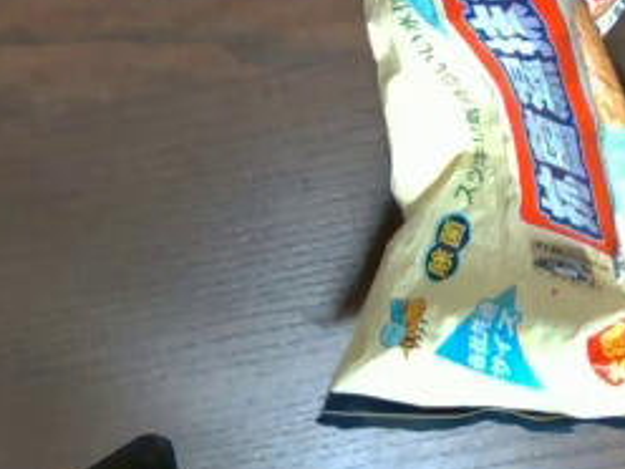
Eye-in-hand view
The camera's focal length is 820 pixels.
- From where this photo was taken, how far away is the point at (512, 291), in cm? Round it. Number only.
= 21
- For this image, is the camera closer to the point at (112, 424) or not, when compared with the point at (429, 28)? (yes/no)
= no
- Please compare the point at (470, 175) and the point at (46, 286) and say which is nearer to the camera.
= point at (470, 175)
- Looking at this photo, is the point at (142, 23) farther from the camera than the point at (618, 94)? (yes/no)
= yes
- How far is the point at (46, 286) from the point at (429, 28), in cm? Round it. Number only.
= 15
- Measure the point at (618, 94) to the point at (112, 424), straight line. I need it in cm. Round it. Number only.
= 20
